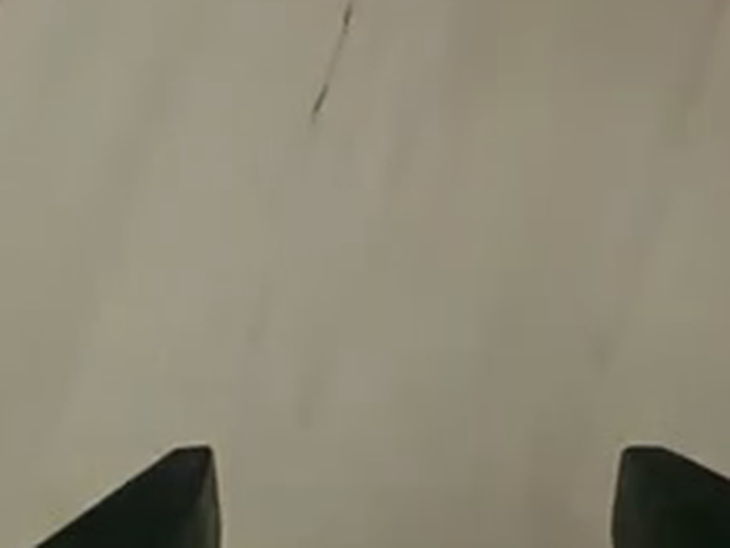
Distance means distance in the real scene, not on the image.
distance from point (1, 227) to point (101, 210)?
The distance separating point (1, 227) and point (101, 210) is roughly 2.1 cm.

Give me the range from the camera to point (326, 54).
From the viewpoint of this photo, point (326, 54) is 21.1 cm away.

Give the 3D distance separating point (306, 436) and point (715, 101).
A string stretched from point (306, 436) to point (715, 101) would measure 9.5 cm.

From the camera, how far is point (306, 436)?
Point (306, 436) sits 19.4 cm from the camera.

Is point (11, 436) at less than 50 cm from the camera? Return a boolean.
true

